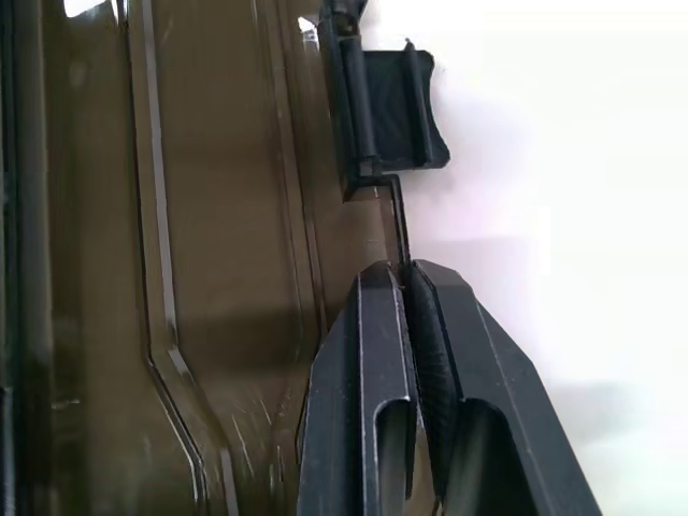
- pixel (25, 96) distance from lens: 10cm.
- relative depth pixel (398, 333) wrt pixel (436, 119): -5cm.
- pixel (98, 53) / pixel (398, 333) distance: 10cm.
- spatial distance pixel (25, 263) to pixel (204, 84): 6cm.
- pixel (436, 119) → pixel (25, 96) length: 10cm.
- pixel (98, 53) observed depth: 10cm.
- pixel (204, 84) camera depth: 11cm.
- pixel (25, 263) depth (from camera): 9cm.
